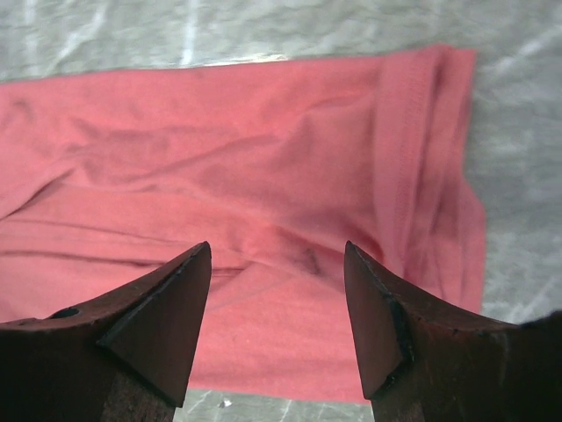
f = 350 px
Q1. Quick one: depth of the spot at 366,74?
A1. It's roughly 17.7 cm from the lens.

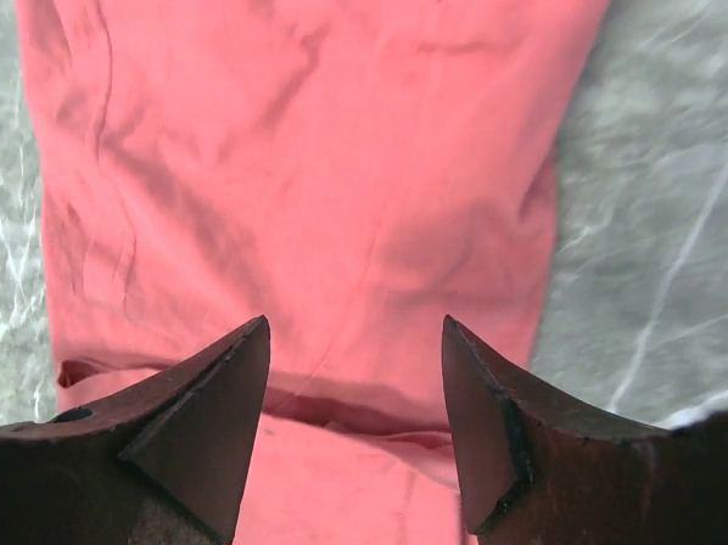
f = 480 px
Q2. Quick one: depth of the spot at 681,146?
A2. It's roughly 17.9 cm from the lens.

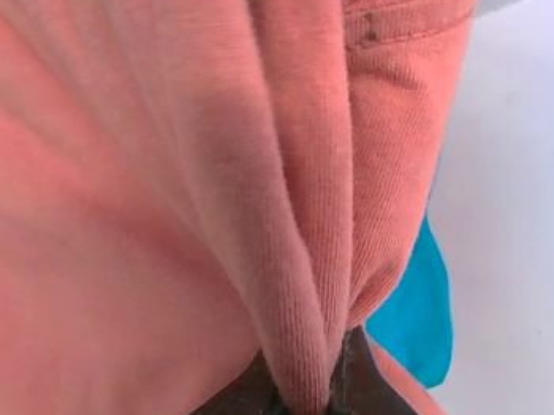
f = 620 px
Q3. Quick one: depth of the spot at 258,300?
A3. It's roughly 11.3 cm from the lens.

